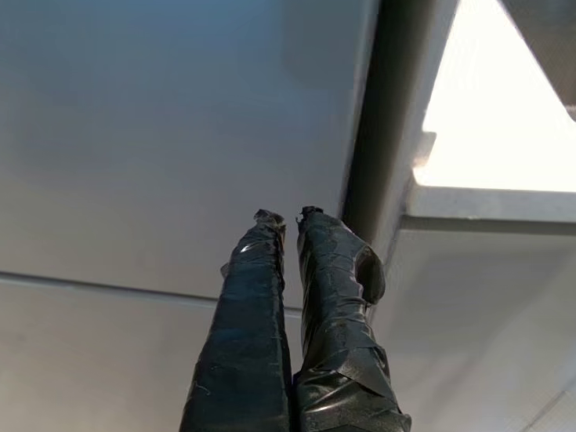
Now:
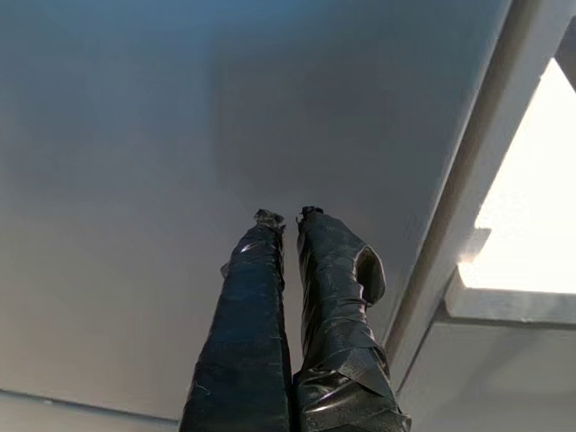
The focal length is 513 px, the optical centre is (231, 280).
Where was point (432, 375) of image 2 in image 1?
[402, 285]
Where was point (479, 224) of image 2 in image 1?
[425, 128]
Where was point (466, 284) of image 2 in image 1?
[419, 183]
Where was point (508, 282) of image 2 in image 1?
[456, 181]
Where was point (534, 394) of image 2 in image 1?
[491, 304]
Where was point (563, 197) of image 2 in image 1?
[506, 120]
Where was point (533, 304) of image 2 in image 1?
[477, 201]
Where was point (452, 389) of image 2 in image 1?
[420, 301]
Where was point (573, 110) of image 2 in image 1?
[520, 56]
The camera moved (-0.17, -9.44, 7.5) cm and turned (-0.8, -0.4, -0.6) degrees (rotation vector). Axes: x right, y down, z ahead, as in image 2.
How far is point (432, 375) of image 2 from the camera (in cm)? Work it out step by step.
In image 1: (402, 285)
Lens distortion: small
Corrected for the turn = (402, 285) rotated by (0.8, 0.4, 0.6) degrees = (406, 280)
Parallax in y = 280 - 375 = -95 px
Pixels from centre = 280 - 280 = 0 px
Depth = (focal length × move down - pixels from centre × move ahead) / parallax = (513 × (-9.44) - 0 × 7.5) / (-95) = (-4842.72 - 0) / (-95) = -4842.72 / (-95) = 51.0 cm
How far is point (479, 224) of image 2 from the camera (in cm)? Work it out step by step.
In image 1: (425, 128)
Lens distortion: small
Corrected for the turn = (425, 128) rotated by (0.8, 0.4, 0.6) degrees = (432, 122)
Parallax in y = 122 - 224 = -102 px
Pixels from centre = 122 - 280 = -158 px
Depth = (focal length × move down - pixels from centre × move ahead) / parallax = (513 × (-9.44) - (-158) × 7.5) / (-102) = (-4842.72 - (-1185)) / (-102) = -3657.72 / (-102) = 35.9 cm
